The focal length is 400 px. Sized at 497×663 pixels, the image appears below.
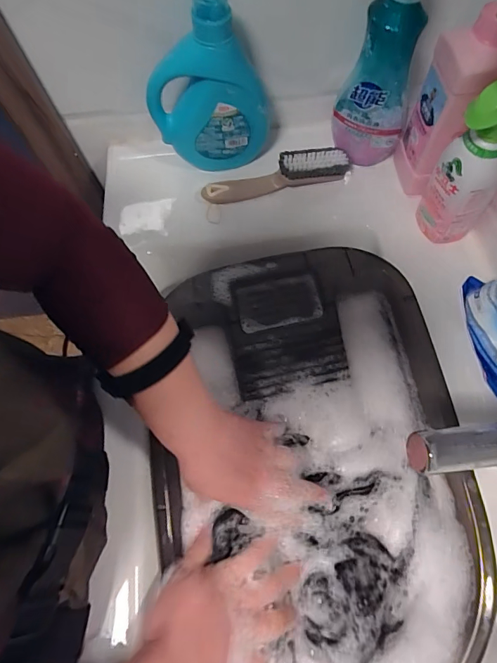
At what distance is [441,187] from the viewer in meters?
0.439

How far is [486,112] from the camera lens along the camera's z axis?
32.1cm

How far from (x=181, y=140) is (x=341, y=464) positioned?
0.460 m

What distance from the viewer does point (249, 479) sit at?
433mm

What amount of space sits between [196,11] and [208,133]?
144mm

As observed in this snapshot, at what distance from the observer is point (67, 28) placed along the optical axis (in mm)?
445

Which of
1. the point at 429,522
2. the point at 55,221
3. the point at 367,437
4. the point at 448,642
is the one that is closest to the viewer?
the point at 55,221

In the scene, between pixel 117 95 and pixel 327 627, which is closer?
pixel 327 627

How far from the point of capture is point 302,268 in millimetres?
513

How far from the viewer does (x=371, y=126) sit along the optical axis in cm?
49.5

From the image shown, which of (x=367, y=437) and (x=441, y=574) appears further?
(x=367, y=437)

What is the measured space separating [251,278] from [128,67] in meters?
0.315

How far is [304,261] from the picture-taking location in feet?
1.675

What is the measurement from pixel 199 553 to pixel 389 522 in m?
0.193

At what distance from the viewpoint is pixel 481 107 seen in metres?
0.324

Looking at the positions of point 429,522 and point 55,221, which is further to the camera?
point 429,522

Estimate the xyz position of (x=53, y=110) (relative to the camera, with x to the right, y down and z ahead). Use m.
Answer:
(-0.269, -0.312, 0.543)

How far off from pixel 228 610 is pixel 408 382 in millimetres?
287

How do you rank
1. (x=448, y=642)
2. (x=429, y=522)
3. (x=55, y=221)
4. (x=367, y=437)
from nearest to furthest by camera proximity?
(x=55, y=221) < (x=448, y=642) < (x=429, y=522) < (x=367, y=437)

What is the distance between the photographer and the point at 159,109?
0.494 m

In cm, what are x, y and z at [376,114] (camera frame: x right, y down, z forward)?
(16.9, -28.6, 47.9)

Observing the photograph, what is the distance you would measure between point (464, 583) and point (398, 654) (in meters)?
0.084

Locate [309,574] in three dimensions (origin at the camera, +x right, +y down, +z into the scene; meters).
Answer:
(0.066, 0.239, 0.452)
